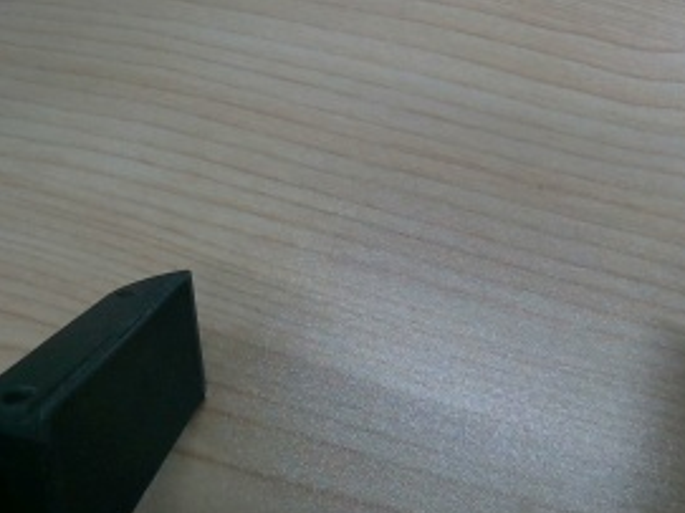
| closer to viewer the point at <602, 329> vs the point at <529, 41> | point at <602, 329> |
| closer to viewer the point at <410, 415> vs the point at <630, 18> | point at <410, 415> |
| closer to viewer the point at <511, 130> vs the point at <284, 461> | point at <284, 461> |
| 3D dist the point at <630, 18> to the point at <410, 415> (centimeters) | 11.8 |
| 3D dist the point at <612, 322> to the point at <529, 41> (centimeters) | 7.7 |
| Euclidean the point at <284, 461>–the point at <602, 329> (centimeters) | 6.5 |
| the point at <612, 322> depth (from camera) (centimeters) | 10.2 |
